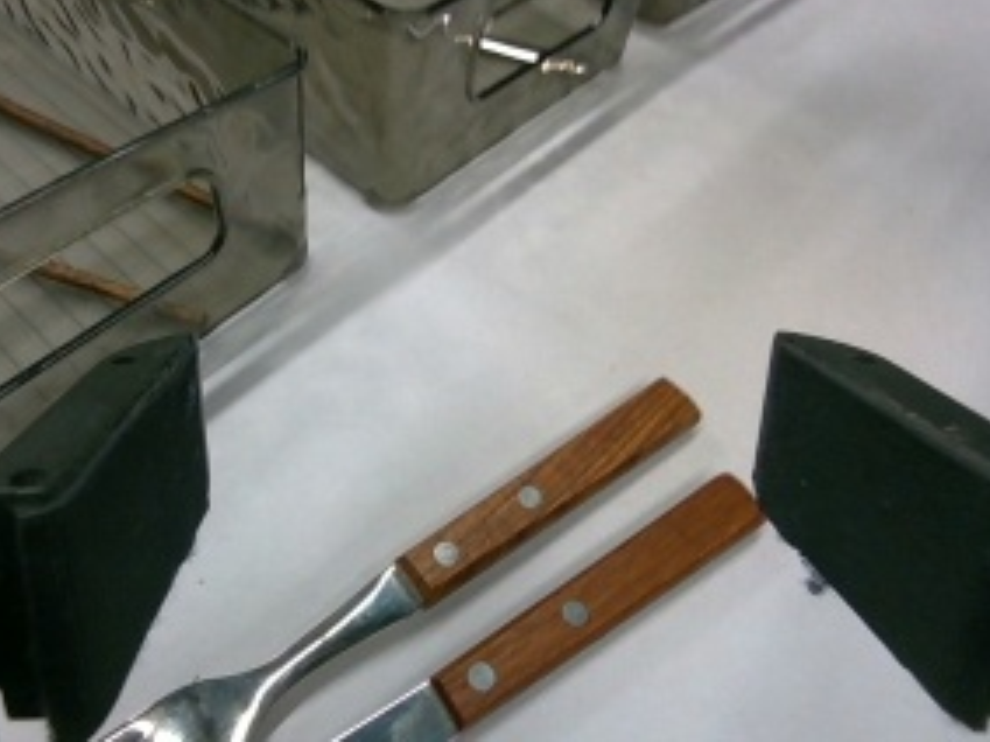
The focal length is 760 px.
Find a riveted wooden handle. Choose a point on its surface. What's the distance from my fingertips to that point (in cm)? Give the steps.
Where the fingertips would meet: at (491, 365), depth ≈ 11.2 cm
Riveted wooden handle: at (453, 558), depth ≈ 17.9 cm
Ahead = object depth - fingertip depth = 17.9 - 11.2 = 6.7 cm
Right of the fingertips ≈ -0.3 cm
Down from the fingertips ≈ 5.0 cm
Distance = sqrt(ahead^2 + right^2 + down^2) = sqrt(6.7^2 + (-0.3)^2 + 5.0^2) = 8.4 cm
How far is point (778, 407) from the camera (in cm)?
9.1
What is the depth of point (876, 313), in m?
0.25
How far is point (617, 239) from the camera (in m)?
0.27
